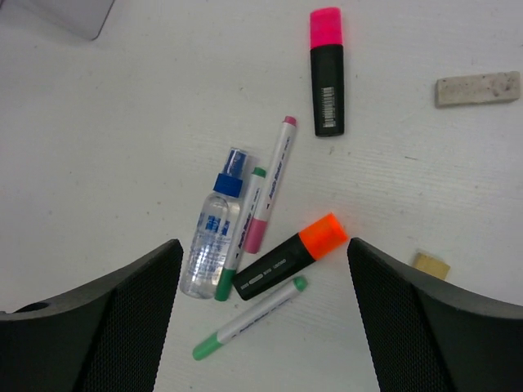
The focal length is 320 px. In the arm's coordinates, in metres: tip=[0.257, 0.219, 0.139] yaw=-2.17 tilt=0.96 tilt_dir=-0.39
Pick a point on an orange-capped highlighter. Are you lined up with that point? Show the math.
Orange-capped highlighter: pixel (324, 236)
Spot straight below the gripper: (306, 230)
Gap right in the picture ~ 0.014 m
Gap up in the picture ~ -0.005 m
Picture right, in the arm's axes = (cos(yaw), sin(yaw)) = (cos(-2.17), sin(-2.17)) = (-0.564, -0.826)
Picture up, in the arm's axes = (-sin(yaw), cos(yaw)) = (0.826, -0.564)
Move = gap right * picture right + gap up * picture up = 0.014 * (-0.564, -0.826) + (-0.005) * (0.826, -0.564) = (-0.012, -0.009) m
Target = tip + move = (0.257, 0.219) + (-0.012, -0.009) = (0.245, 0.210) m
Distance to move = sqrt((-0.012)**2 + (-0.009)**2) = 0.015 m
Lined up (within 0.02 m)? 0.015 < 0.02, so yes
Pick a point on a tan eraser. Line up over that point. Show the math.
Tan eraser: pixel (500, 87)
Spot straight below the gripper: (306, 230)
Gap right in the picture ~ 0.143 m
Gap up in the picture ~ 0.105 m
Picture right, in the arm's axes = (cos(yaw), sin(yaw)) = (cos(-2.17), sin(-2.17)) = (-0.564, -0.826)
Picture up, in the arm's axes = (-sin(yaw), cos(yaw)) = (0.826, -0.564)
Move = gap right * picture right + gap up * picture up = 0.143 * (-0.564, -0.826) + 0.105 * (0.826, -0.564) = (0.006, -0.177) m
Target = tip + move = (0.257, 0.219) + (0.006, -0.177) = (0.263, 0.042) m
Distance to move = sqrt(0.006**2 + (-0.177)**2) = 0.177 m
Lined up before moving (within 0.02 m)? 0.177 >= 0.02, so no
